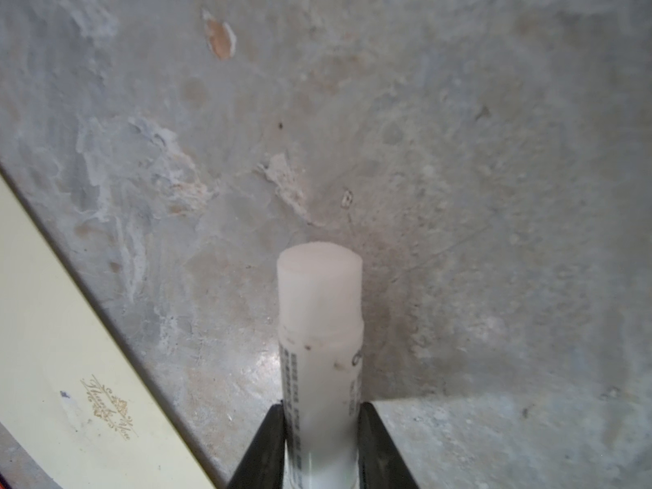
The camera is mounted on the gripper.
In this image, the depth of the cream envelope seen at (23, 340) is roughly 12.7 centimetres.
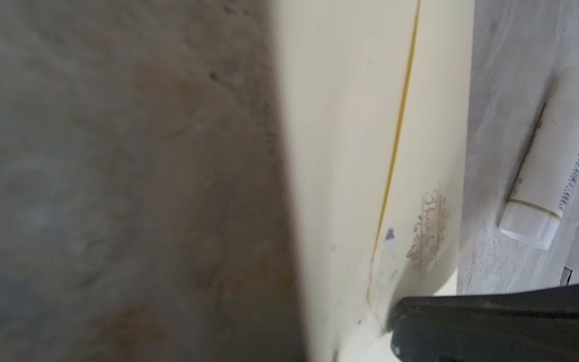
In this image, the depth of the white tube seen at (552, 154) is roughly 17.6 centimetres.
